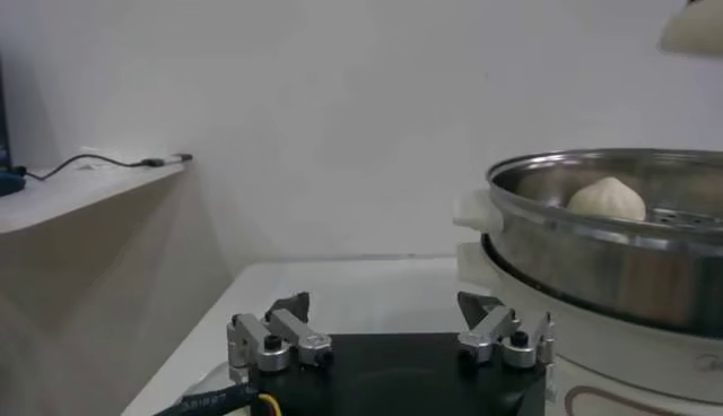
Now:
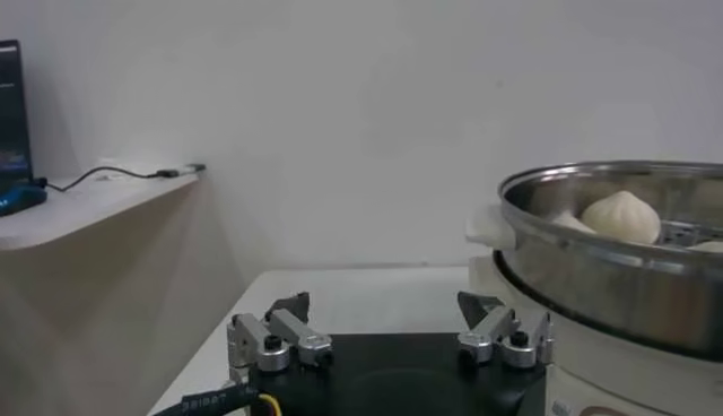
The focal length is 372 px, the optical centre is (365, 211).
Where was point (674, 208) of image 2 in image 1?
[659, 195]
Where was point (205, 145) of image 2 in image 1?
[191, 134]
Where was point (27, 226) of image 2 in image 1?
[3, 212]
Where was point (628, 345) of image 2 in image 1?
[613, 322]
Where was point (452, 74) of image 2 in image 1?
[441, 63]
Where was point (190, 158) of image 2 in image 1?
[175, 148]
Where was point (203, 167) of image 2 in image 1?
[190, 157]
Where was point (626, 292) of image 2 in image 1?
[611, 269]
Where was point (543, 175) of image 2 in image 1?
[531, 163]
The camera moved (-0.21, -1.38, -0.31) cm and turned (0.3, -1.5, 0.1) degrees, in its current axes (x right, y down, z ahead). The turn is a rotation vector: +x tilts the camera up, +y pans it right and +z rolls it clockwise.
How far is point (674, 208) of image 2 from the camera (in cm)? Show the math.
In image 1: (659, 195)
Lens distortion: small
Without the rotation = (659, 195) rotated by (-0.3, 1.5, -0.1) degrees = (675, 196)
Parallax in y = 196 - 208 = -12 px
Pixels from centre = 196 - 211 = -15 px
Depth = (focal length * move down - pixels from centre * move ahead) / parallax = (372 * (-1.38) - (-15) * (-0.31)) / (-12) = (-513.36 - 4.65) / (-12) = -518.01 / (-12) = 43.2 cm
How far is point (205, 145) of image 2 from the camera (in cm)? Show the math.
In image 1: (191, 134)
Lens distortion: small
Without the rotation = (191, 134) rotated by (-0.3, 1.5, -0.1) degrees = (203, 137)
Parallax in y = 137 - 145 = -8 px, too small to triangulate
Depth by eye ~ 69.7 cm
